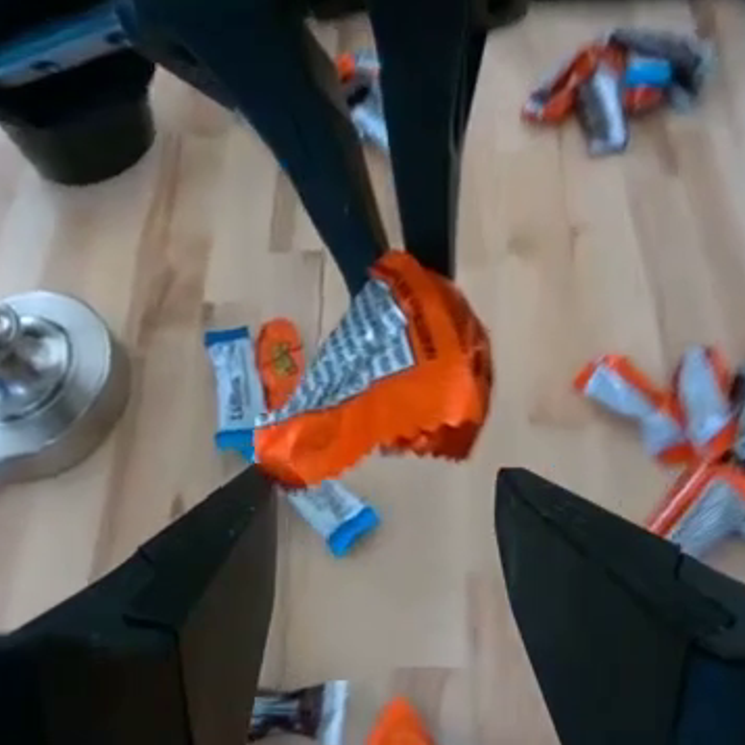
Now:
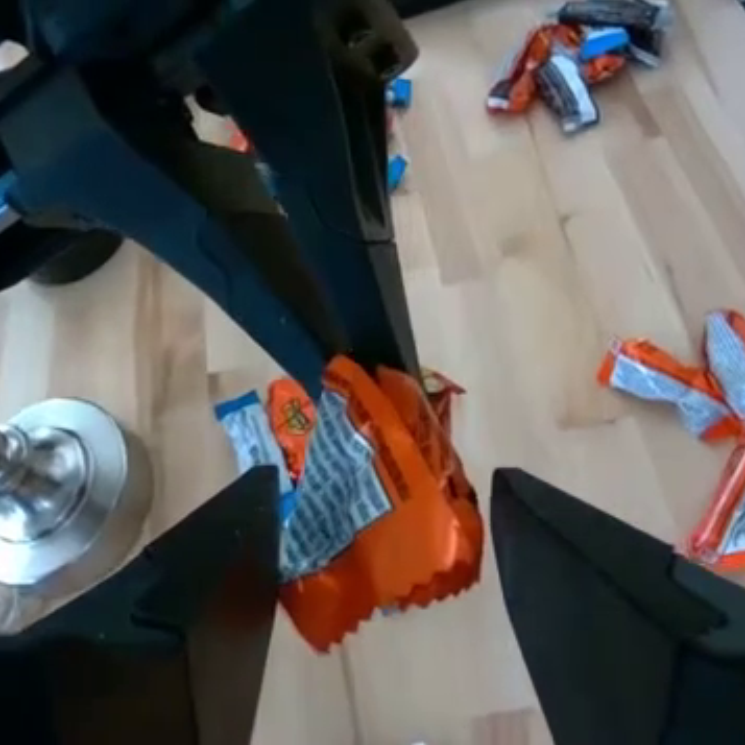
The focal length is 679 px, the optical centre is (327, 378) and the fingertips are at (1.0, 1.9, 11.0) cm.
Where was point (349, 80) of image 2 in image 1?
[472, 10]
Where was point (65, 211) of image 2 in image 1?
[172, 41]
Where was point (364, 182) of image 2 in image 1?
[459, 106]
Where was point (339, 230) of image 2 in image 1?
[435, 144]
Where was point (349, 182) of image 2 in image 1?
[452, 99]
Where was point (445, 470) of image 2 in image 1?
[476, 346]
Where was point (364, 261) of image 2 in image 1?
[443, 173]
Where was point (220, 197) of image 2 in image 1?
[319, 86]
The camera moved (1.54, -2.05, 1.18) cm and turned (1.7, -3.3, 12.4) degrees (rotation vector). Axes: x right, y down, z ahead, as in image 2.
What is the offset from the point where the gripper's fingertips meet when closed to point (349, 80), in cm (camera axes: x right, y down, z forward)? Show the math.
Same point in image 1: (472, 10)
Lens distortion: small
With the camera's turn undone = (472, 10) rotated by (-1.7, 3.3, -12.4) degrees = (430, 5)
Disparity in x = 430 − 349 = 81 px
Pixels from centre = 430 − 327 = 103 px
Depth = (focal length × move right − pixels from centre × move ahead) ÷ disparity = (679 × 1.54 − 103 × 1.18) ÷ 81 = (1045.66 − 121.54) ÷ 81 = 924.12 ÷ 81 = 11.4 cm
Right of the camera = (x − centre x) × depth ÷ focal length = (349 − 327) × 11.4 ÷ 679 = 0.4 cm
Down from the camera = (y − centre y) × depth ÷ focal length = (80 − 378) × 11.4 ÷ 679 = -5.0 cm
Offset = (right, down, depth) − fingertips = (0.4, -5.0, 11.4) − (1.0, 1.9, 11.0) = (-0.6, -6.9, 0.4) cm
If I closed now, would that point be between the fingertips? no
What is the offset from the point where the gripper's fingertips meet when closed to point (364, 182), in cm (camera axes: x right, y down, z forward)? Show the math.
Same point in image 1: (459, 106)
Lens distortion: small
With the camera's turn undone = (459, 106) rotated by (-1.7, 3.3, -12.4) degrees = (438, 100)
Disparity in y = 100 − 182 = -82 px
Pixels from centre = 100 − 378 = -278 px
Depth = (focal length × move down − pixels from centre × move ahead) ÷ disparity = (679 × (-2.05) − (-278) × 1.18) ÷ (-82) = (-1391.95 − (-328.04)) ÷ (-82) = -1063.91 ÷ (-82) = 13.0 cm
Right of the camera = (x − centre x) × depth ÷ focal length = (364 − 327) × 13.0 ÷ 679 = 0.7 cm
Down from the camera = (y − centre y) × depth ÷ focal length = (182 − 378) × 13.0 ÷ 679 = -3.8 cm
Offset = (right, down, depth) − fingertips = (0.7, -3.8, 13.0) − (1.0, 1.9, 11.0) = (-0.3, -5.7, 2.0) cm
If I closed now, would that point be between the fingertips? no
